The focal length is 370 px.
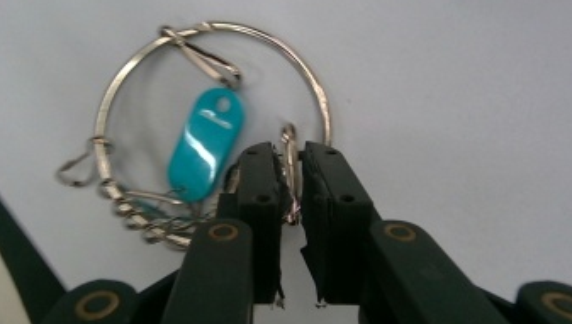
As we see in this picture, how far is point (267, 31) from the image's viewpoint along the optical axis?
0.143 m

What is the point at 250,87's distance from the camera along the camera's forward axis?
14.7 centimetres

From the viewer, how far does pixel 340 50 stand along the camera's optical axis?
142 millimetres

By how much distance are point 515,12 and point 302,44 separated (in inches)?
2.96

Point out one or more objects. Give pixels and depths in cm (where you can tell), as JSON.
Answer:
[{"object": "thin metal clasp", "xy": [291, 153], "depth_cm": 14.5}, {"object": "turquoise oval plastic tag", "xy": [206, 146], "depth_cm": 14.6}, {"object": "large silver wire key ring", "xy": [250, 29]}]

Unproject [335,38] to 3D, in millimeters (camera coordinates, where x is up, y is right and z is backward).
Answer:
(47, 18, -141)

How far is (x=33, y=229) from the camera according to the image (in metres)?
0.167

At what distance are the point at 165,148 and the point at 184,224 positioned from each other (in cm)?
3.4

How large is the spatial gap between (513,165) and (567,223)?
0.097 feet

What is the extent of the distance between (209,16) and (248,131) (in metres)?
0.049

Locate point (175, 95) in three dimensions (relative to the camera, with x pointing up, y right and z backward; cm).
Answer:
(2.8, -4.6, -15.0)

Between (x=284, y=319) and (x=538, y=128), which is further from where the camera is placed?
(x=284, y=319)

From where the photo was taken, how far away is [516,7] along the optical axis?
0.135m

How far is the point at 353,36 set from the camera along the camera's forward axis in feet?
0.461

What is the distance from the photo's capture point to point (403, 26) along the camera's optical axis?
5.45 inches

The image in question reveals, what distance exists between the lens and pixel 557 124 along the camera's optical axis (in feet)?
0.460
